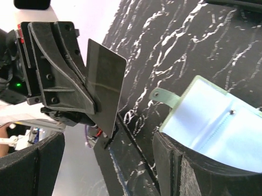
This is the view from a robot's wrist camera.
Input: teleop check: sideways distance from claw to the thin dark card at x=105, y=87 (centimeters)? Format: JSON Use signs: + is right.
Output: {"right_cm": -0.3}
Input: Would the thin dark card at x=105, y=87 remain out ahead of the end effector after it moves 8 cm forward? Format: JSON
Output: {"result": false}
